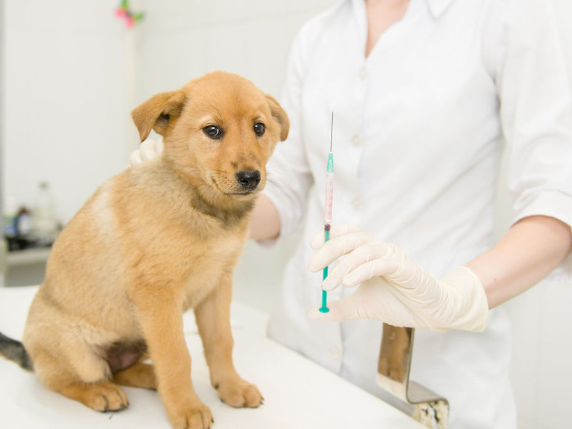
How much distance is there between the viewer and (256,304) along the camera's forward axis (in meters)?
2.63

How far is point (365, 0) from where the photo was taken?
4.97ft

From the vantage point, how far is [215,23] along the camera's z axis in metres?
2.67

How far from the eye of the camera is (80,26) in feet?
11.0

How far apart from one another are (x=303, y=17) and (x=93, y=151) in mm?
1852

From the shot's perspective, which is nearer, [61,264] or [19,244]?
[61,264]

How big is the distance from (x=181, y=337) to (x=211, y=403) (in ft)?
0.63

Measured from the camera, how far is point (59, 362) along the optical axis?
1.09 m

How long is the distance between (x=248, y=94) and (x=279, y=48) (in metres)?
1.52

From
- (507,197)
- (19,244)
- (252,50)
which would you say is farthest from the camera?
(19,244)

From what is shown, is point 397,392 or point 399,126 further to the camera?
point 399,126

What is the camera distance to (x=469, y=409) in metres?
1.25

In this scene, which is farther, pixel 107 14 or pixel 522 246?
pixel 107 14

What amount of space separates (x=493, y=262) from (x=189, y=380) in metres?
0.69

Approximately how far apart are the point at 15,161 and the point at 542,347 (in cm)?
304

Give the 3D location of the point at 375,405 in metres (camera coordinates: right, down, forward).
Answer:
(0.19, 0.41, 1.12)

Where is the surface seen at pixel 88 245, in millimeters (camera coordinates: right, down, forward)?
(-412, 64, 1068)

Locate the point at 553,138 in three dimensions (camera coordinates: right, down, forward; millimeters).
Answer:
(599, -170, 1164)

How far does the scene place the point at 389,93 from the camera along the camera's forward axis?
134cm

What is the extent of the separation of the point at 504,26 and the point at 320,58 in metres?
0.52

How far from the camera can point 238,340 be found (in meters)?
1.47

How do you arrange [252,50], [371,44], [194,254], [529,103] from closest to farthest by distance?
[194,254], [529,103], [371,44], [252,50]

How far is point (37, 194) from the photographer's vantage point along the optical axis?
327 cm
